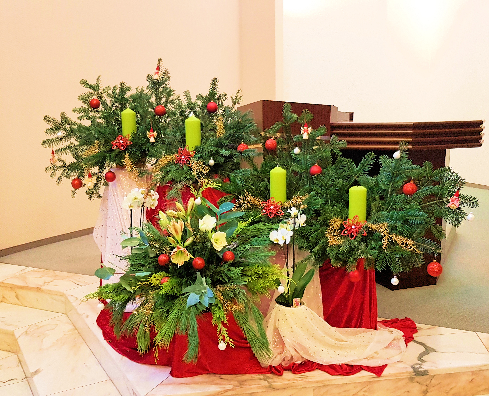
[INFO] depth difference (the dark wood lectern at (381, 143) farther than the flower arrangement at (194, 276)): 2.5 ft
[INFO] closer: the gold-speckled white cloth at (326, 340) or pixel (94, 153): the gold-speckled white cloth at (326, 340)
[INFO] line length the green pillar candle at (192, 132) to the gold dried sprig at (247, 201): 1.5 ft
